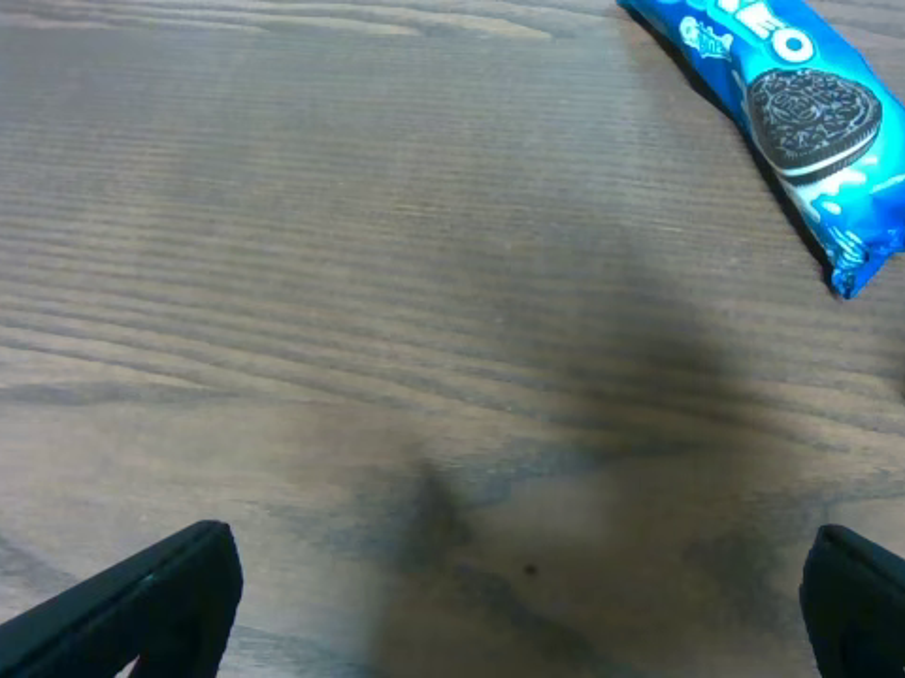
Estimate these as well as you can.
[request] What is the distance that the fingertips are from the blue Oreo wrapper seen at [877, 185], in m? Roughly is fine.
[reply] ~0.16 m
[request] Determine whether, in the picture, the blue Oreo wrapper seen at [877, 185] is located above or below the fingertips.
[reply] above
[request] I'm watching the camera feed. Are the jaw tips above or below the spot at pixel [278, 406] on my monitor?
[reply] below
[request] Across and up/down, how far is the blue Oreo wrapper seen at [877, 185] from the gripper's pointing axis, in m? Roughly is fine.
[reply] 0.11 m right, 0.03 m up
